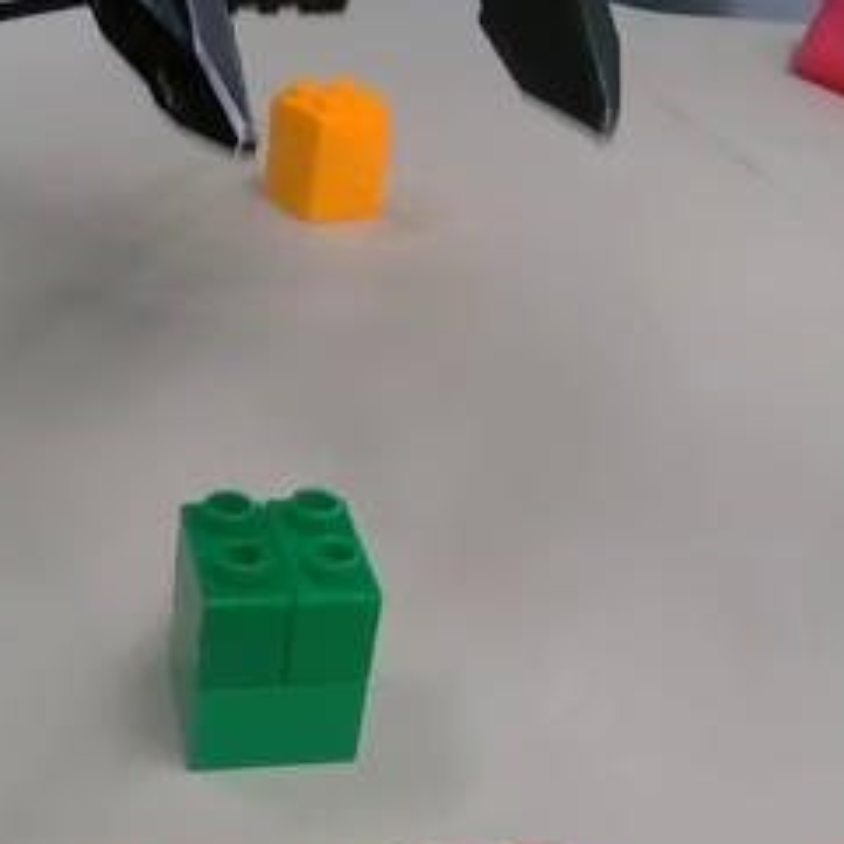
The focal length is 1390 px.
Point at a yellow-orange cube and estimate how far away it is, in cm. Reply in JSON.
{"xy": [323, 148], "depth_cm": 44.5}
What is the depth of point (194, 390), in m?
0.35
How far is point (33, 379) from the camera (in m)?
0.34
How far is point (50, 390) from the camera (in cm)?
34.1
